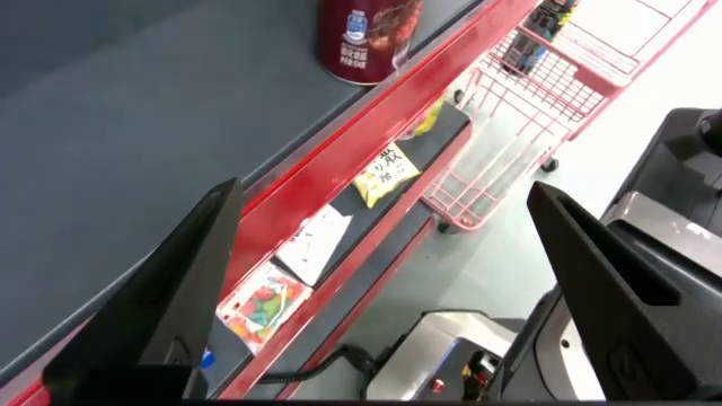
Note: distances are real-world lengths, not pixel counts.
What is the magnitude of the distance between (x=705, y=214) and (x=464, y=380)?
62.3 cm

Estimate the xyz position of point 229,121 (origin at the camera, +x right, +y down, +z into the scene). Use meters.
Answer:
(-0.076, -0.053, 0.215)

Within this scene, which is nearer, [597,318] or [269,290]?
[597,318]

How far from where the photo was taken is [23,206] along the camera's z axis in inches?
7.02

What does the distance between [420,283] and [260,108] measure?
1021 millimetres

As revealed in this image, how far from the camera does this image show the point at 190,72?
0.23 m

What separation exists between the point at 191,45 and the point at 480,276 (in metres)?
1.15

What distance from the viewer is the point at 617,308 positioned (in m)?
0.09

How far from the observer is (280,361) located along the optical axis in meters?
0.91

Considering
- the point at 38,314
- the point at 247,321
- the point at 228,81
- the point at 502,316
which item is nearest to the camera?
the point at 38,314

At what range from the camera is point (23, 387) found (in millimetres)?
145

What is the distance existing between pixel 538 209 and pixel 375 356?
39.75 inches

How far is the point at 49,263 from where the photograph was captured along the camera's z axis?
0.547ft

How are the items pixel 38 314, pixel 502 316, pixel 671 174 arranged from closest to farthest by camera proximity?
pixel 38 314 < pixel 671 174 < pixel 502 316

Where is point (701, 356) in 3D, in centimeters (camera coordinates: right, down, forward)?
(6.6, 2.8, 7.0)

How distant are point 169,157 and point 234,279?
0.07 metres

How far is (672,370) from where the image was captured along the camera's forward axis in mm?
71

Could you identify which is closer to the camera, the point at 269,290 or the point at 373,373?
the point at 269,290

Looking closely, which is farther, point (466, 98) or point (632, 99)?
point (632, 99)

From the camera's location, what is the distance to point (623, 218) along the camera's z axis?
394 millimetres

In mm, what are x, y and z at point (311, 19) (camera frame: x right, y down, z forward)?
(-34, -140, 265)

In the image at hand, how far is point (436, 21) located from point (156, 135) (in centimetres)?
21.2

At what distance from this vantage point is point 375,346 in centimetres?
106.1
